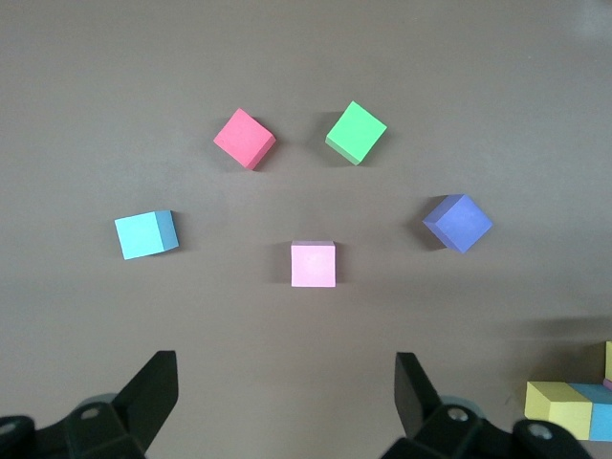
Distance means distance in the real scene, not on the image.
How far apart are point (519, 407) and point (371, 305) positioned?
0.307 m

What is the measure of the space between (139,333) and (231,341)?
0.152m

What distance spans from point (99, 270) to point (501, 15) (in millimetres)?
735

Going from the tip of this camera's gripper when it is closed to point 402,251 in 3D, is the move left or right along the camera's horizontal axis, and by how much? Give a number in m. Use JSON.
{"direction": "right", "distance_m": 0.158}

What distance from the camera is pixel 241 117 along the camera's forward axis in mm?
511

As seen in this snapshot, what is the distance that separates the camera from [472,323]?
0.599m

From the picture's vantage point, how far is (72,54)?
0.557 meters

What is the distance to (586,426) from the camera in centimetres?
55.4

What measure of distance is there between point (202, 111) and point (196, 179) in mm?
104

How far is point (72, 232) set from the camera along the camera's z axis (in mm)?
585

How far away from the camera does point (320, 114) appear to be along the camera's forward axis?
567mm

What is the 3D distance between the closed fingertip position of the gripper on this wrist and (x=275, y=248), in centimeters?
42.7

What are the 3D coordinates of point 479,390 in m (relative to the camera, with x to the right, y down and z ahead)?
(0.283, 0.261, 0.610)

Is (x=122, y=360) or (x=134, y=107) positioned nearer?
(x=134, y=107)

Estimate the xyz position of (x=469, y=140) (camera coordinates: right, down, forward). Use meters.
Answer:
(0.247, -0.144, 0.570)

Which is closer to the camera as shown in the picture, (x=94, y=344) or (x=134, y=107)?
(x=134, y=107)

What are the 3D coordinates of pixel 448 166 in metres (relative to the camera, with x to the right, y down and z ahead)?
(0.216, -0.104, 0.574)

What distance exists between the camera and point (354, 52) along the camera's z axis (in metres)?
0.557

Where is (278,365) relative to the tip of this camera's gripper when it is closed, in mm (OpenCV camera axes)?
(-39, 155, 443)

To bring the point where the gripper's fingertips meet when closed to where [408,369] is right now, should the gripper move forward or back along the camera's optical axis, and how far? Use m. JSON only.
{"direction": "back", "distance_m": 0.032}

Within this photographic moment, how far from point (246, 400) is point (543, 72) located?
0.699 metres

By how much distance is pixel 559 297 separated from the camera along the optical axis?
1.948ft

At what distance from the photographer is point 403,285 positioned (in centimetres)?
59.3

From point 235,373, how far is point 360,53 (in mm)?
543
